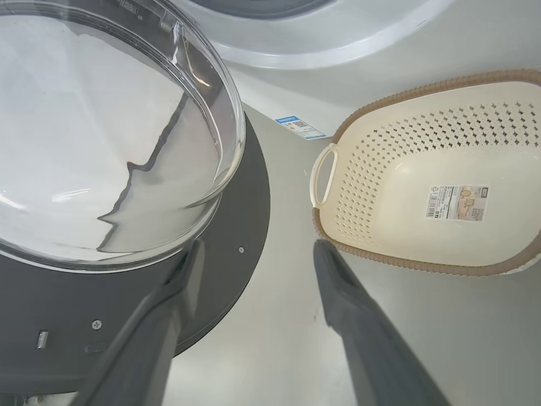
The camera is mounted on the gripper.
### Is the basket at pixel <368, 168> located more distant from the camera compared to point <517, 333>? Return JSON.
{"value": true}

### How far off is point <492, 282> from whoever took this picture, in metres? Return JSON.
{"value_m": 0.393}

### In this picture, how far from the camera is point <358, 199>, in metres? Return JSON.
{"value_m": 0.478}

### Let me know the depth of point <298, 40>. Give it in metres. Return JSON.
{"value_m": 0.420}

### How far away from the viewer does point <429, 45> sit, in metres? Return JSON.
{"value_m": 0.348}

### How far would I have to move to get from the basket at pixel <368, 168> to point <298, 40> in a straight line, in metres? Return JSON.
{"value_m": 0.228}

